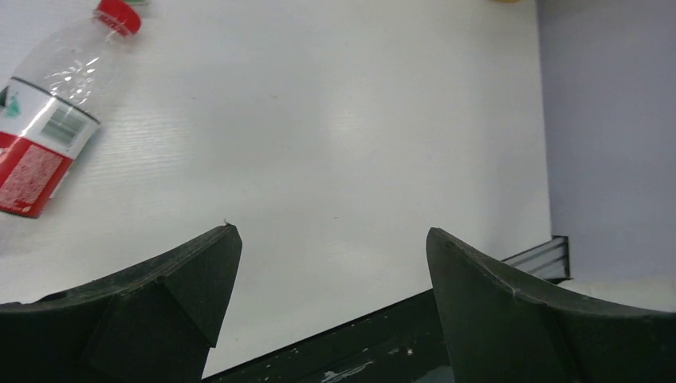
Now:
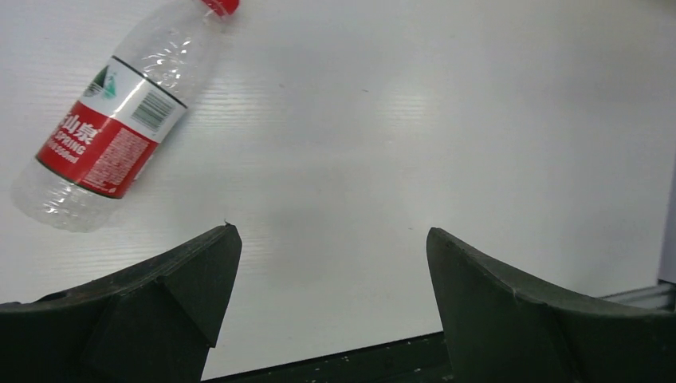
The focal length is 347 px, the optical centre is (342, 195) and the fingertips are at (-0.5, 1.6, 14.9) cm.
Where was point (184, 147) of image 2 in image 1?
[100, 164]
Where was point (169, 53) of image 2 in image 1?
[75, 71]
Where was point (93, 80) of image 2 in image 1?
out of view
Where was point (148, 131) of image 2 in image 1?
[60, 146]
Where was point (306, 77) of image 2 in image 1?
[218, 89]
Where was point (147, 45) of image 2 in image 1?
[50, 64]
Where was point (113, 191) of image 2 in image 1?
[27, 210]
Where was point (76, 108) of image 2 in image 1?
out of view
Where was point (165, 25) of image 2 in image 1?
[67, 45]
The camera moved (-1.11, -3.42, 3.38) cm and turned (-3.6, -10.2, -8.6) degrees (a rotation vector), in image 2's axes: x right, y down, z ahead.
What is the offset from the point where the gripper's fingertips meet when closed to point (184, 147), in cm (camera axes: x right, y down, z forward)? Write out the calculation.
Match in image 1: (100, 164)
Lens distortion: small
Without the rotation = (100, 164) rotated by (3.6, 10.2, 8.6) degrees = (188, 117)
Shift in y = 117 - 147 = -30 px
Pixels from centre = 117 - 195 = -78 px
Depth = (focal length * move down - pixels from centre * move ahead) / shift = (347 * (-3.42) - (-78) * 3.38) / (-30) = (-1186.74 - (-263.64)) / (-30) = -923.1 / (-30) = 30.8 cm
Right of the camera = (x - centre x) * depth / focal length = (184 - 342) * 30.8 / 347 = -14.0 cm
Down from the camera = (y - centre y) * depth / focal length = (147 - 195) * 30.8 / 347 = -4.3 cm
From the fingertips = (right, down, depth) - fingertips = (-14.0, -4.3, 30.8) - (-0.5, 1.6, 14.9) = (-13.5, -5.9, 15.9) cm
Between the fingers? no
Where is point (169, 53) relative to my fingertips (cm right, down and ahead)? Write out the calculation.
Match in image 1: (75, 71)
Lens distortion: small
Without the rotation = (75, 71) rotated by (3.6, 10.2, 8.6) degrees = (177, 29)
Shift in y = 29 - 53 = -24 px
Pixels from centre = 29 - 195 = -166 px
Depth = (focal length * move down - pixels from centre * move ahead) / shift = (347 * (-3.42) - (-166) * 3.38) / (-24) = (-1186.74 - (-561.08)) / (-24) = -625.66 / (-24) = 26.1 cm
Right of the camera ~ -13.1 cm
Down from the camera ~ -10.8 cm
From the fingertips = (right, down, depth) - fingertips = (-13.1, -10.8, 26.1) - (-0.5, 1.6, 14.9) = (-12.6, -12.4, 11.2) cm
Between the fingers? no
